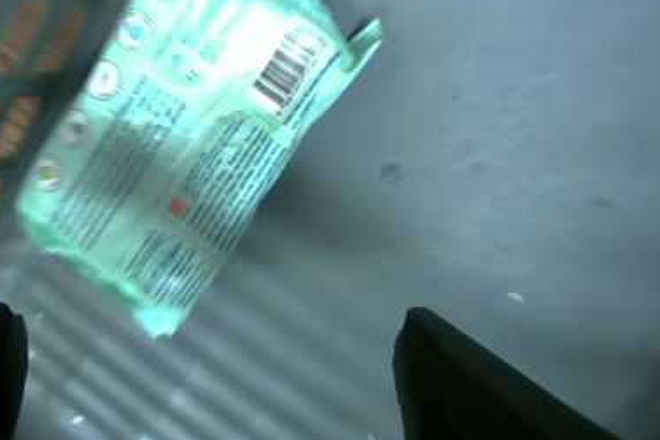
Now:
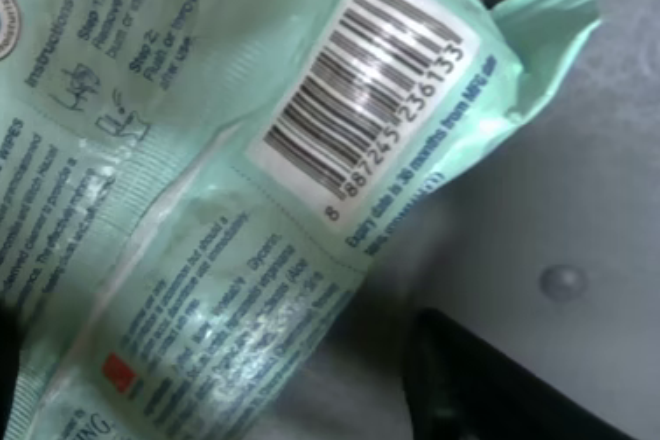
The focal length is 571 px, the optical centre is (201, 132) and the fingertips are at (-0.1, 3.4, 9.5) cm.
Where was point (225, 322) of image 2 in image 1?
[233, 168]
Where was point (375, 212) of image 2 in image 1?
[294, 110]
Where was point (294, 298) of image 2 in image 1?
[262, 152]
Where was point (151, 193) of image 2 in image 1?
[201, 112]
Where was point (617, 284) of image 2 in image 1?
[415, 173]
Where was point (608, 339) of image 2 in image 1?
[415, 203]
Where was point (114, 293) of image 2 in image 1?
[179, 162]
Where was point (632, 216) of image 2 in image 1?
[417, 138]
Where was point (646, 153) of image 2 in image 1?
[419, 108]
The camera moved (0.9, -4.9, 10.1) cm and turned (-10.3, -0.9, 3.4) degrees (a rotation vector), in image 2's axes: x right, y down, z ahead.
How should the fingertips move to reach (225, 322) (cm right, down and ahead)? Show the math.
In image 1: (233, 168)
Lens distortion: small
Corrected for the turn = (233, 168) rotated by (10.3, 0.9, -3.4) degrees = (241, 63)
Parallax in y = 63 - 322 = -259 px
Pixels from centre = 63 - 132 = -69 px
Depth = (focal length · move down - pixels from centre · move ahead) / parallax = (571 · (-4.9) - (-69) · 10.1) / (-259) = (-2797.9 - (-696.9)) / (-259) = -2101 / (-259) = 8.1 cm
Right of the camera = (x - centre x) · depth / focal length = (225 - 201) · 8.1 / 571 = 0.3 cm
Down from the camera = (y - centre y) · depth / focal length = (322 - 132) · 8.1 / 571 = 2.7 cm
From the fingertips = (right, down, depth) - fingertips = (0.3, 2.7, 8.1) - (-0.1, 3.4, 9.5) = (0.4, -0.7, -1.4) cm
Between the fingers? maybe
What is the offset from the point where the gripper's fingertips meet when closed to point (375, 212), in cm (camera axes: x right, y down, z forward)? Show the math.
In image 1: (294, 110)
Lens distortion: small
Corrected for the turn = (294, 110) rotated by (10.3, 0.9, -3.4) degrees = (301, -1)
Parallax in y = -1 - 212 = -213 px
Pixels from centre = -1 - 132 = -133 px
Depth = (focal length · move down - pixels from centre · move ahead) / parallax = (571 · (-4.9) - (-133) · 10.1) / (-213) = (-2797.9 - (-1343.3)) / (-213) = -1454.6 / (-213) = 6.8 cm
Right of the camera = (x - centre x) · depth / focal length = (375 - 201) · 6.8 / 571 = 2.1 cm
Down from the camera = (y - centre y) · depth / focal length = (212 - 132) · 6.8 / 571 = 1.0 cm
From the fingertips = (right, down, depth) - fingertips = (2.1, 1.0, 6.8) - (-0.1, 3.4, 9.5) = (2.2, -2.4, -2.7) cm
Between the fingers? no
